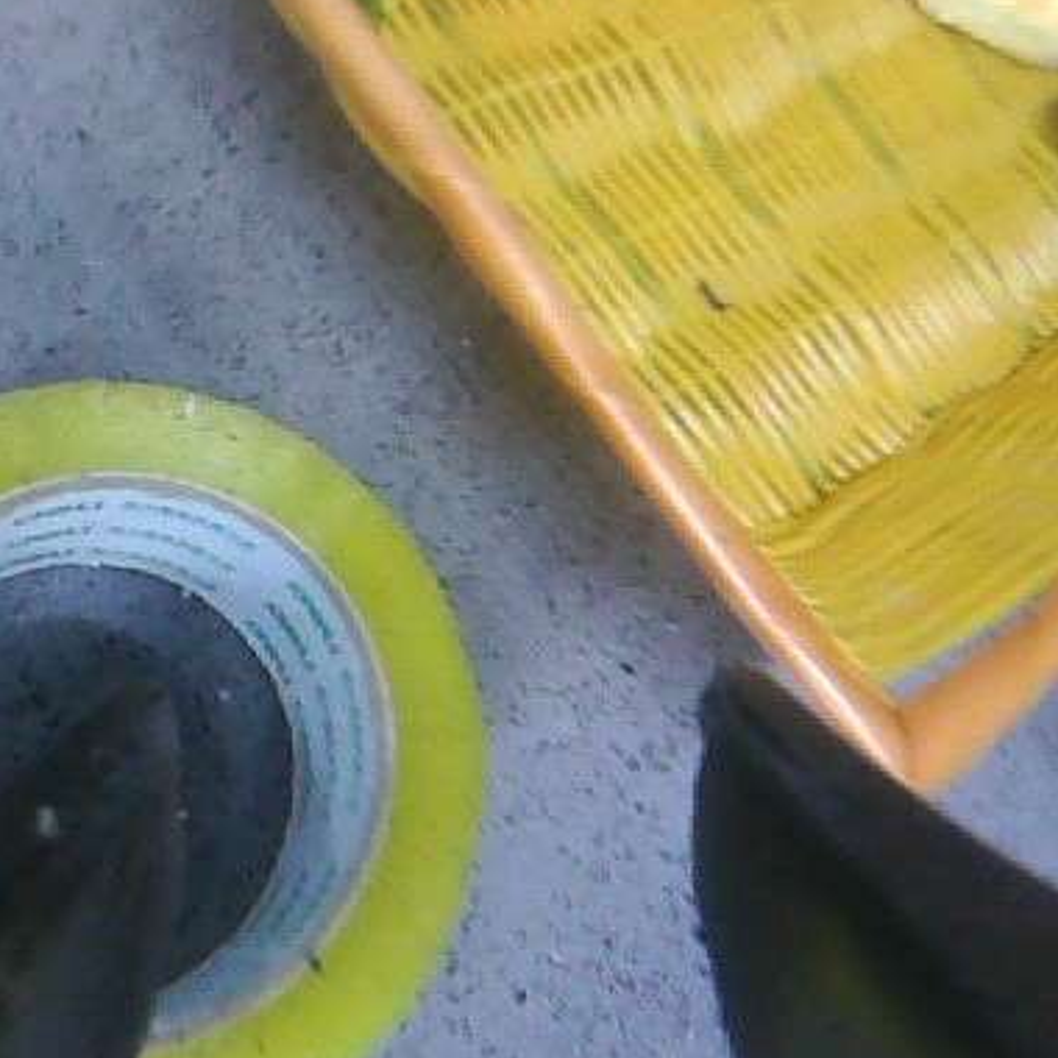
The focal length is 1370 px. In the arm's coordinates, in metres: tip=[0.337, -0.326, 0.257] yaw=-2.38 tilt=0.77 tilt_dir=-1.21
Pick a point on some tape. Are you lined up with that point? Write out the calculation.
Tape: at (143, 477)
Spot straight below the gripper: (125, 878)
Error right in the picture ≈ -0.012 m
Error up in the picture ≈ 0.057 m
Picture right, in the arm's axes = (cos(yaw), sin(yaw)) = (cos(-2.38), sin(-2.38)) = (-0.724, -0.690)
Picture up, in the arm's axes = (-sin(yaw), cos(yaw)) = (0.690, -0.724)
Move = error right × picture right + error up × picture up = -0.012 × (-0.724, -0.690) + 0.057 × (0.690, -0.724) = (0.048, -0.033) m
Target = tip + move = (0.337, -0.326) + (0.048, -0.033) = (0.385, -0.359) m
Distance to move = √(0.048² + (-0.033)²) = 0.058 m
Lined up (within 0.02 m)? 0.058 ≥ 0.02, so no
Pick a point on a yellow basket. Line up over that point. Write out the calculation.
Yellow basket: at (780, 218)
Spot straight below the gripper: (125, 878)
Error right in the picture ≈ 0.139 m
Error up in the picture ≈ 0.156 m
Picture right, in the arm's axes = (cos(yaw), sin(yaw)) = (cos(-2.38), sin(-2.38)) = (-0.724, -0.690)
Picture up, in the arm's axes = (-sin(yaw), cos(yaw)) = (0.690, -0.724)
Move = error right × picture right + error up × picture up = 0.139 × (-0.724, -0.690) + 0.156 × (0.690, -0.724) = (0.007, -0.209) m
Target = tip + move = (0.337, -0.326) + (0.007, -0.209) = (0.344, -0.535) m
Distance to move = √(0.007² + (-0.209)²) = 0.209 m
Lined up already (within 0.02 m)? 0.209 ≥ 0.02, so no
